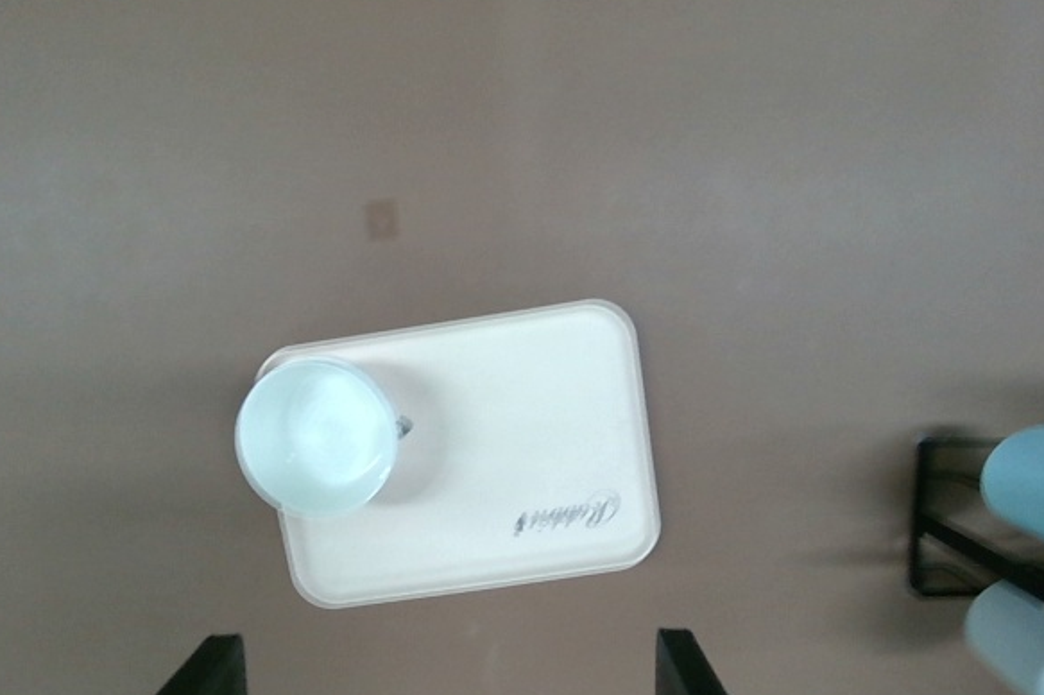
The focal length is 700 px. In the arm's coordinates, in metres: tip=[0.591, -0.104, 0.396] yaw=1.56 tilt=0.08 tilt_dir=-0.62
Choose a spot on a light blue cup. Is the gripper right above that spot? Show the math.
Light blue cup: pixel (1023, 473)
Spot straight below the gripper: (508, 383)
Error right in the picture ≈ 0.332 m
Error up in the picture ≈ -0.044 m
Picture right, in the arm's axes = (cos(yaw), sin(yaw)) = (cos(1.56), sin(1.56)) = (0.011, 1.000)
Picture up, in the arm's axes = (-sin(yaw), cos(yaw)) = (-1.000, 0.011)
Move = error right × picture right + error up × picture up = 0.332 × (0.011, 1.000) + (-0.044) × (-1.000, 0.011) = (0.048, 0.332) m
Goal = tip + move = (0.591, -0.104) + (0.048, 0.332) = (0.639, 0.228) m
Distance to move = √(0.048² + 0.332²) = 0.335 m
Lined up (within 0.02 m)? 0.335 ≥ 0.02, so no
